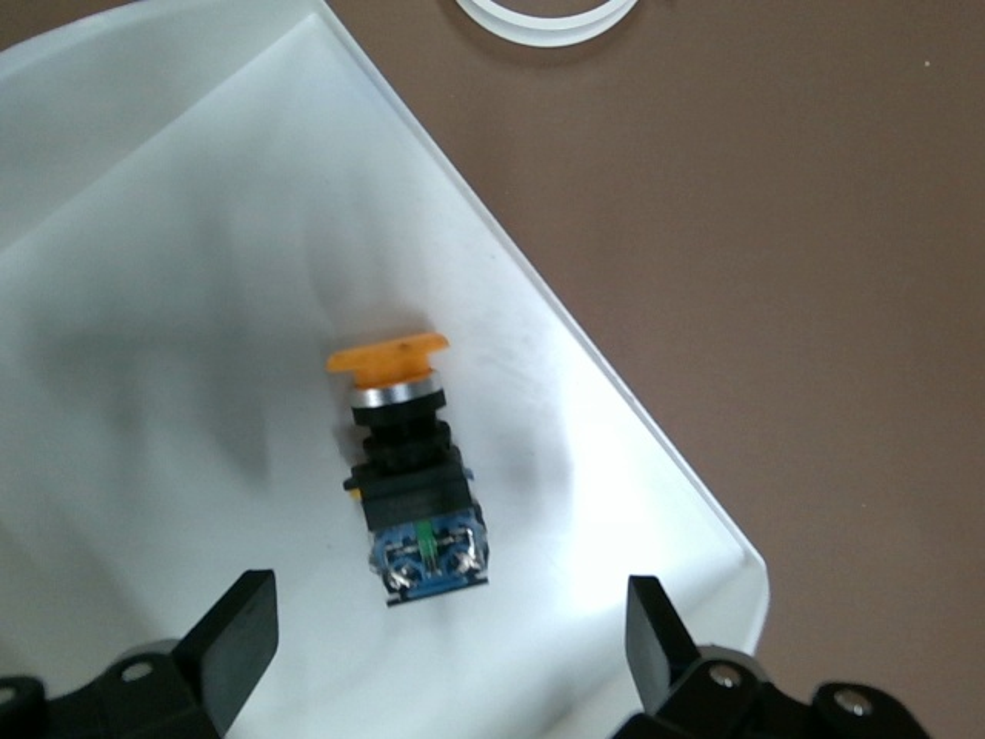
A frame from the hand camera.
In gripper terms, how much left/right and up/down until the tool tip points at the button @ [405, 471]?
A. left: 0.018 meters, then up: 0.025 meters
B. left: 0.018 meters, then down: 0.025 meters
A
How far in the gripper's pointing direction does the button @ [405, 471] lie beyond the fingertips?
A. 0.014 meters
B. 0.027 meters
B
